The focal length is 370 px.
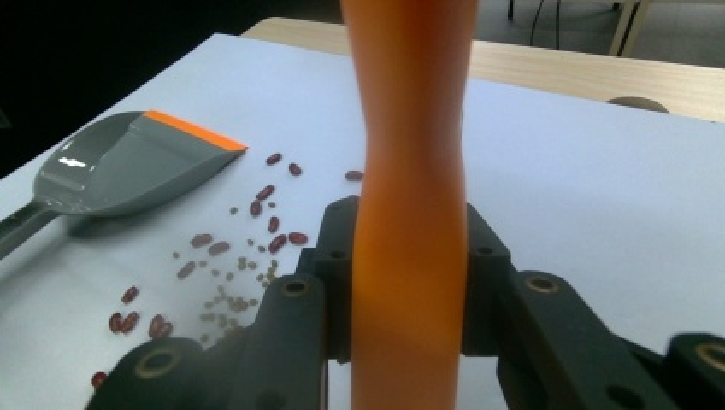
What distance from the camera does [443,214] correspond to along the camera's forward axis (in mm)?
72

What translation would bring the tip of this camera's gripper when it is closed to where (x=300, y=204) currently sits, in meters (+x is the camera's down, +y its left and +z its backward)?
(-0.007, 0.058, -0.184)

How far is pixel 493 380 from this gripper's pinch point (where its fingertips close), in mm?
127

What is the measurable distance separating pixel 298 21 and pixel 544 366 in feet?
2.009

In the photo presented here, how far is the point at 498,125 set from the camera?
306 millimetres

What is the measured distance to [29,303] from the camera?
11.42 inches

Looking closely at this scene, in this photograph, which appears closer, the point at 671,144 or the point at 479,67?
the point at 671,144

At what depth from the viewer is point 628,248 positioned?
0.218 metres

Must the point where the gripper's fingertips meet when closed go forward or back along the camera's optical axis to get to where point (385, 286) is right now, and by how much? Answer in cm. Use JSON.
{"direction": "back", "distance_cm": 3.8}

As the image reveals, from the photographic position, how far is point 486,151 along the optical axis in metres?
0.291

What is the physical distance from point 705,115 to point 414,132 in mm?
350

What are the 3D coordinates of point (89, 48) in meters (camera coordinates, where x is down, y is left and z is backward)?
(-0.301, 0.525, -0.712)

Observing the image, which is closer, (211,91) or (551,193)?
(551,193)

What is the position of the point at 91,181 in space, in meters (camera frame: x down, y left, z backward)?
(-0.022, 0.273, -0.373)

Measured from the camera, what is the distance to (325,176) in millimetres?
311

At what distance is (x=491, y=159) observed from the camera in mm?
285

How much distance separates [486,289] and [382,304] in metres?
0.022

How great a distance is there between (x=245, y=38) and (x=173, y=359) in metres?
0.553

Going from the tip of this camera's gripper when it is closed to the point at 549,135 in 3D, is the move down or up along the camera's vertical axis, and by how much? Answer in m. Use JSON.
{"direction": "up", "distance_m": 0.060}

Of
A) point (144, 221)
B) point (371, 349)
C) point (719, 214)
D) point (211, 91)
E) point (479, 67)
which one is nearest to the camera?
point (371, 349)

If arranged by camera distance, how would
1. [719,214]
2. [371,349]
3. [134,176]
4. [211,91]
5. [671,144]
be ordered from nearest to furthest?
[371,349] → [719,214] → [671,144] → [134,176] → [211,91]

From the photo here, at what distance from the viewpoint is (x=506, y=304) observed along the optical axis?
7.1 cm

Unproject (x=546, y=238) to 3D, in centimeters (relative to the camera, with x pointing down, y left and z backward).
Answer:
(2.2, -11.6, -23.3)

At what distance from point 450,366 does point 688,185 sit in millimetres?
251

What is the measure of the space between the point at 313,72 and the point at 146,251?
0.257 meters

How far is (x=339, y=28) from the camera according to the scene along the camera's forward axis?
1.718ft

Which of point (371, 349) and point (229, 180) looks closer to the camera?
point (371, 349)
